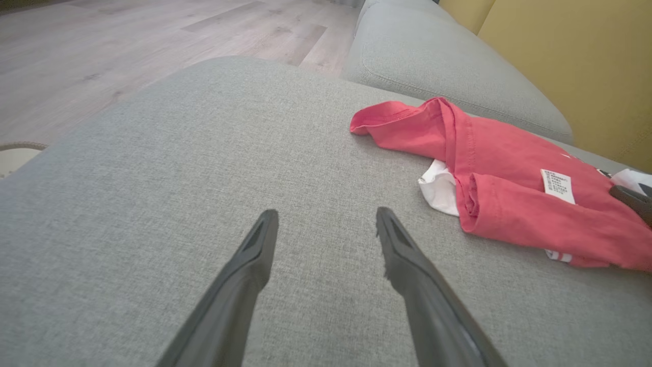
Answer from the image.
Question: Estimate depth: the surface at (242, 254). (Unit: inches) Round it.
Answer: about 3 inches

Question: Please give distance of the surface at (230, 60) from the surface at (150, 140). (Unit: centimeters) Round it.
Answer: about 22 centimeters

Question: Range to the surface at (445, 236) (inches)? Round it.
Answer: about 7 inches

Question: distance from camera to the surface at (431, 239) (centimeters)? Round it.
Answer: about 18 centimeters

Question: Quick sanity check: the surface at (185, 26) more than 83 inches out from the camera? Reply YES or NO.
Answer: NO

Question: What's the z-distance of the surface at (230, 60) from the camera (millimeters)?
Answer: about 361 millimeters

